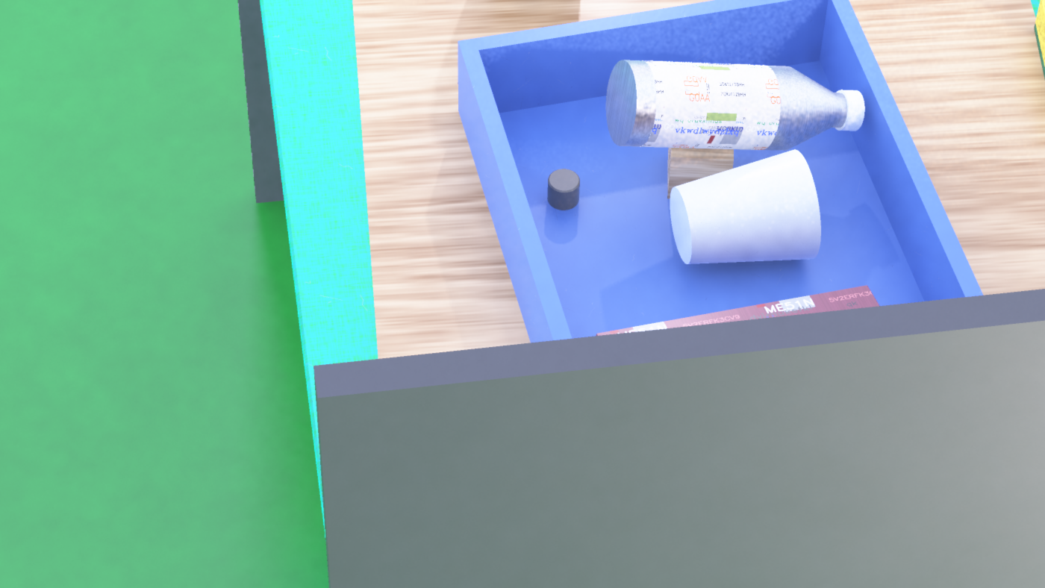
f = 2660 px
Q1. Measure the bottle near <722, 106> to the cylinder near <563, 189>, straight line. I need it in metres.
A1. 0.14

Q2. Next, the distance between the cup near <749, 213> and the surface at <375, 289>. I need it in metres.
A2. 0.28

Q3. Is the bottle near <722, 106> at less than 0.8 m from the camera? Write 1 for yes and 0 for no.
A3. 0

